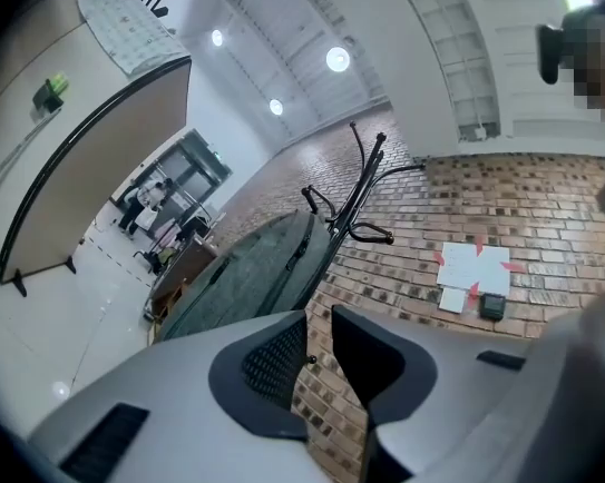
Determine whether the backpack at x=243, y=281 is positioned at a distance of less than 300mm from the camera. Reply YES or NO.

YES

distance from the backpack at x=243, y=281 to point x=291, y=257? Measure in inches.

2.6

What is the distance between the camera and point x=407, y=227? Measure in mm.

798

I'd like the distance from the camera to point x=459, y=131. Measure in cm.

86.5

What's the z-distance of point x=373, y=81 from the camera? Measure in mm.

2492

